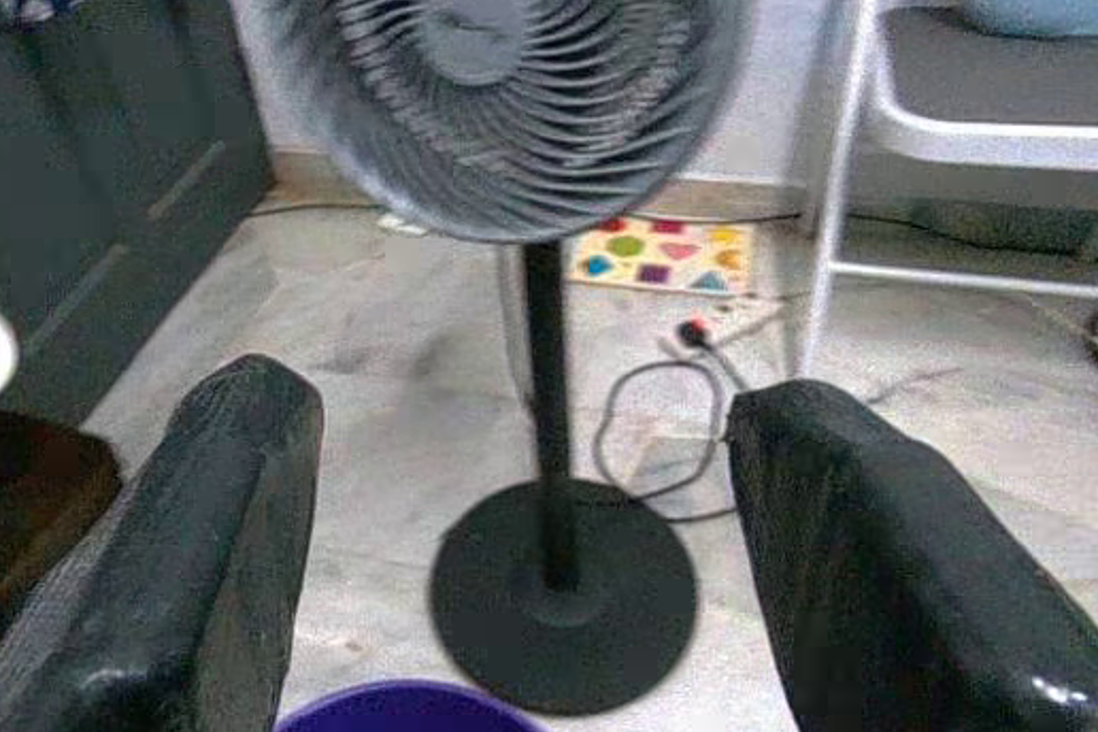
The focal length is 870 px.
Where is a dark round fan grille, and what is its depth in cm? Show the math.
Position in the image: (511, 35)
Endpoints: (284, 53), (737, 53)
Size in the image = 737 - 284 = 453 px
True size ≈ 24.1 cm
Distance = focal length × true size / size in the image = 870 × 24.1 / 453 = 46.3 cm
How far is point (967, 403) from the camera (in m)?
1.070
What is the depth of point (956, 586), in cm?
6.1
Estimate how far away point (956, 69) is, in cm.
90.7
